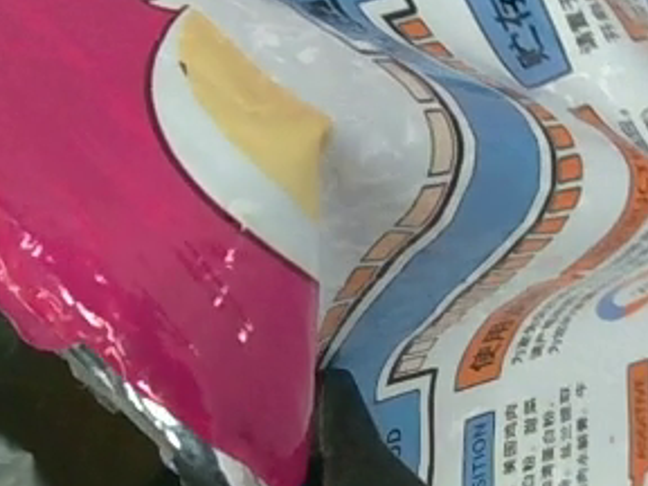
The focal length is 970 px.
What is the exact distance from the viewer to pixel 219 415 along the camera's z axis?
9.8 centimetres

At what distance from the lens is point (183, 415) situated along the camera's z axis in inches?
3.76

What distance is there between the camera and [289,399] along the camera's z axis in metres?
0.104

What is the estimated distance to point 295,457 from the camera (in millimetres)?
102
